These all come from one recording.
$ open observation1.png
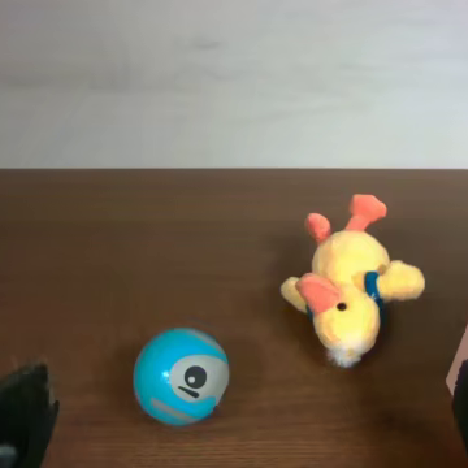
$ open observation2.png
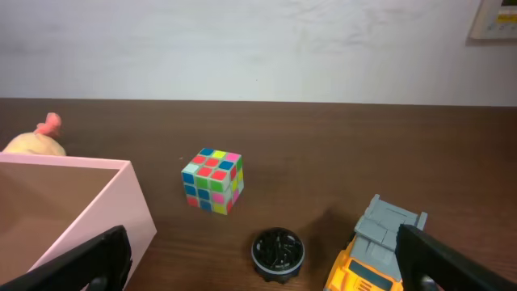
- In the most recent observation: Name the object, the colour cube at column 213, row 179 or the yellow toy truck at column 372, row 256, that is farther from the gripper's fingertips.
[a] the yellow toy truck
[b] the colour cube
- b
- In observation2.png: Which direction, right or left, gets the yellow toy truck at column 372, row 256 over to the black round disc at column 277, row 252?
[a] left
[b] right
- a
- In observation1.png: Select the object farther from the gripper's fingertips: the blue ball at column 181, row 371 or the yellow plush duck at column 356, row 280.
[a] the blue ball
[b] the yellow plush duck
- b
